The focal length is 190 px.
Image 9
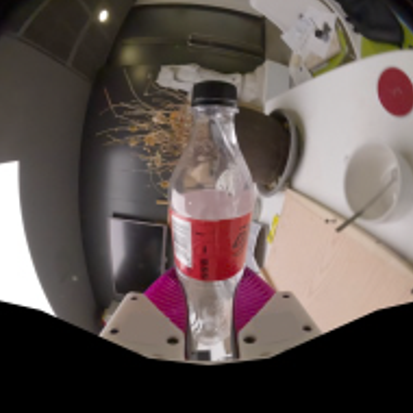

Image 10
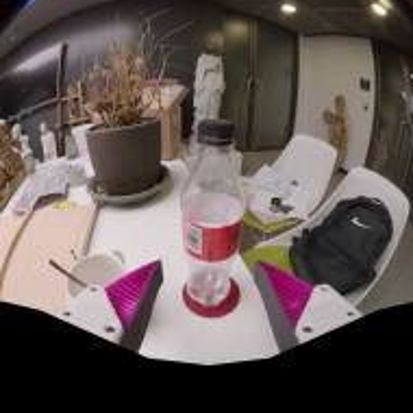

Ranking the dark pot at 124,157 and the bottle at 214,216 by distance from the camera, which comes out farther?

The dark pot is the farther one.

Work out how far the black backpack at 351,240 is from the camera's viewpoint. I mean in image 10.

That's 1.7 feet.

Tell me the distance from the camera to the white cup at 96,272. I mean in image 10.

Somewhere near 0.8 feet.

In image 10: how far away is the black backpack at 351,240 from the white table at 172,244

~1.9 feet

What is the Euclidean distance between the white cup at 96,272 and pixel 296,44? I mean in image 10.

Looks like 14.1 feet.

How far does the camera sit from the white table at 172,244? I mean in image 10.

Maybe 1.2 feet.

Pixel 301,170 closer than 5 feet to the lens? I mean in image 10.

Yes.

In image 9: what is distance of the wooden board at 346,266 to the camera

I'd say 0.8 feet.

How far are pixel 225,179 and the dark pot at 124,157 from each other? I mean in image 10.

Somewhere around 1.2 feet.

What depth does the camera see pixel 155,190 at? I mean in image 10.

About 1.6 feet from the camera.

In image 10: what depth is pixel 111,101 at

Pixel 111,101 sits about 1.3 feet away.

